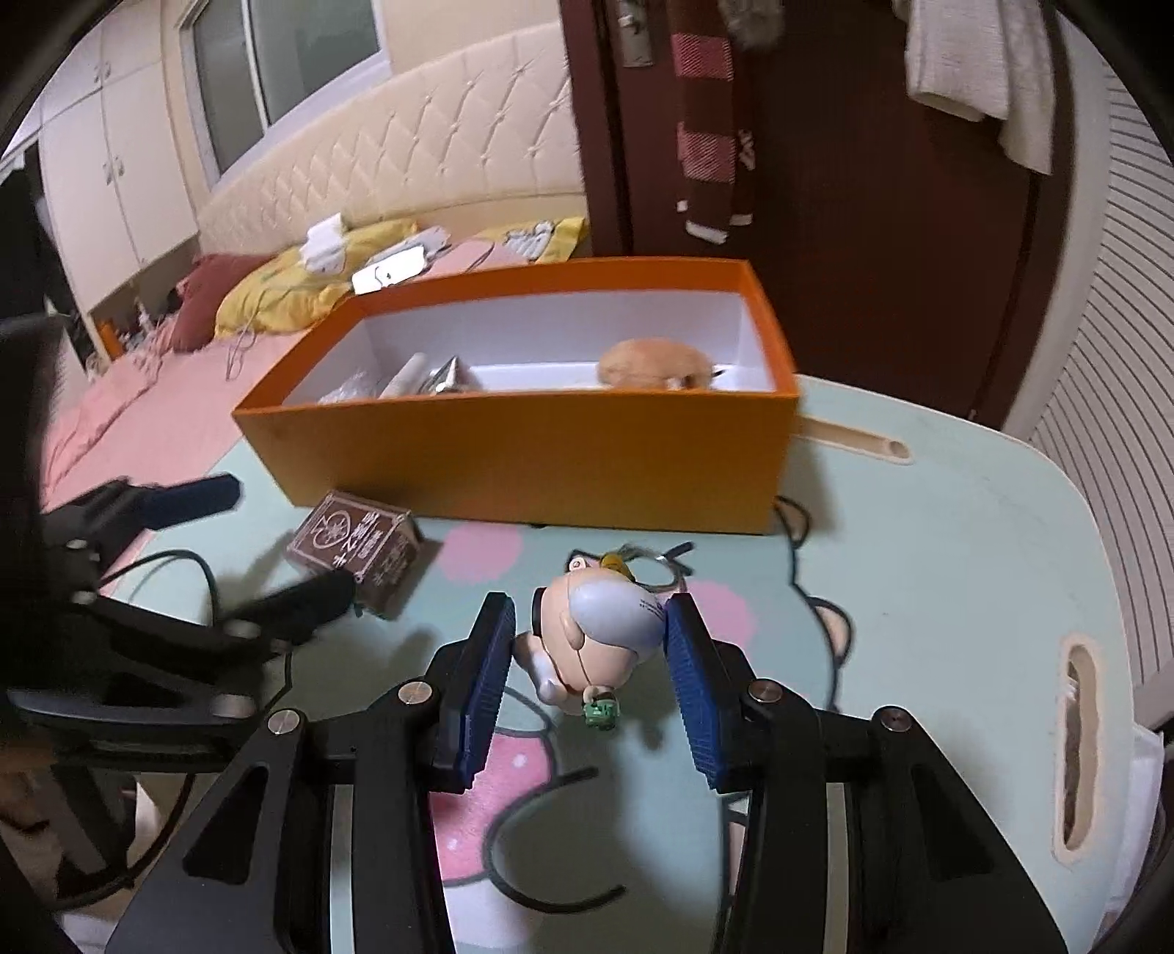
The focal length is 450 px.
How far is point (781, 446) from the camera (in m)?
0.13
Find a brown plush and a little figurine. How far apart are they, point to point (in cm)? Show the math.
Brown plush: at (637, 362), depth ~ 19.0 cm
Little figurine: at (596, 624), depth ~ 10.2 cm
Offset across the image ~ 8.9 cm
Depth offset = 19.0 - 10.2 = 8.8 cm
Straight-line distance = sqrt(offset across the image**2 + depth offset**2) = sqrt(8.9**2 + 8.8**2) = 12.5 cm
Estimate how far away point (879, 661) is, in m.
0.12
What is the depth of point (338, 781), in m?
0.06
